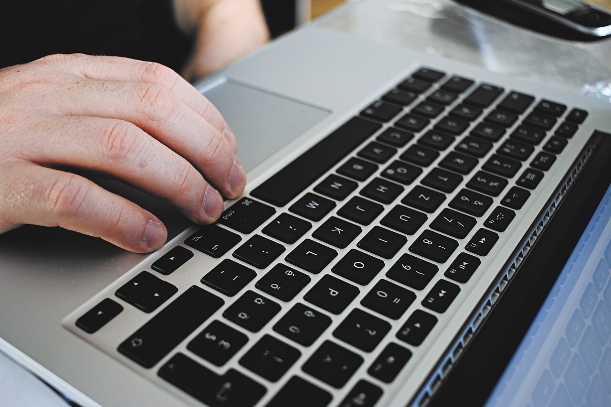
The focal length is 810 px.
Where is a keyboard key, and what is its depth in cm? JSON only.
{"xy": [170, 326], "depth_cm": 31.2}
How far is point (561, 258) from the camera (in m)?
0.350
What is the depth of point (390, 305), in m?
0.319
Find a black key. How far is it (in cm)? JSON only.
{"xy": [314, 162], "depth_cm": 39.3}
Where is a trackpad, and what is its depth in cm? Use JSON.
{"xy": [261, 120], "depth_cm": 43.8}
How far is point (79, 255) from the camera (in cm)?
34.3
